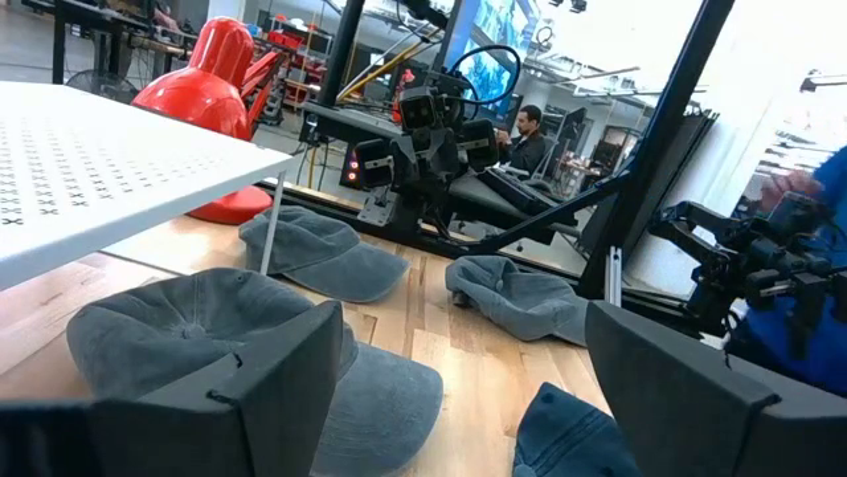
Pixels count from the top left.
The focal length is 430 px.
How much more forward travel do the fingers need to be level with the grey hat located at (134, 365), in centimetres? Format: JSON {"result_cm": 13.3}
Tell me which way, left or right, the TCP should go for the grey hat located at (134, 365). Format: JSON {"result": "left"}
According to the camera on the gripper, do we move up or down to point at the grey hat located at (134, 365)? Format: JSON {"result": "down"}
